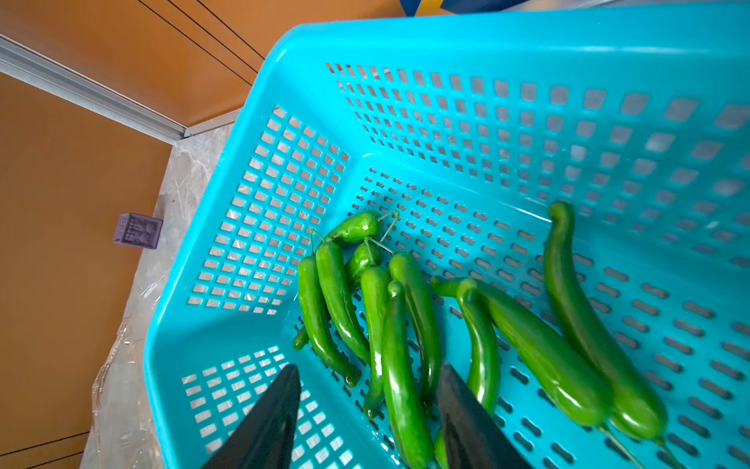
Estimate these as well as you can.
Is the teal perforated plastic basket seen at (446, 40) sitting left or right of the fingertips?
right
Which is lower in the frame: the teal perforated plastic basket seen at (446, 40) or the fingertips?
the fingertips
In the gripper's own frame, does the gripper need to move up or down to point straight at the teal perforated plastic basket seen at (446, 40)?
up
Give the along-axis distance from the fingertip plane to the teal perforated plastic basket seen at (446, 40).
6.9 cm
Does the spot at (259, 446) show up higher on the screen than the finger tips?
no
